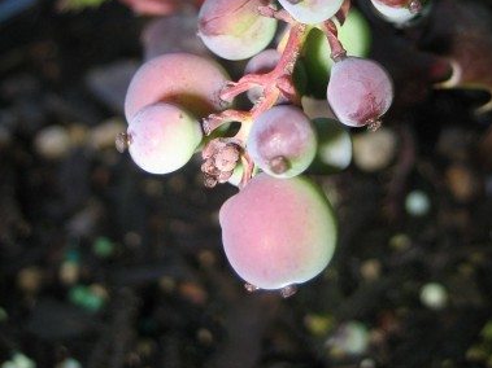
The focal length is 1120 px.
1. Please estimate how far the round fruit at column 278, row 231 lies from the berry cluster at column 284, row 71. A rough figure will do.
18 mm
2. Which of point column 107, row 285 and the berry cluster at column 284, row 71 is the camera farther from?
Point column 107, row 285
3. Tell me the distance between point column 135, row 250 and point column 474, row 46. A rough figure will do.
85 mm
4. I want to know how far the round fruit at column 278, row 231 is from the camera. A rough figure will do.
125 mm
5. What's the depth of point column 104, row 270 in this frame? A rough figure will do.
208 mm
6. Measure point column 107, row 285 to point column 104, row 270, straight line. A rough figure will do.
4 mm
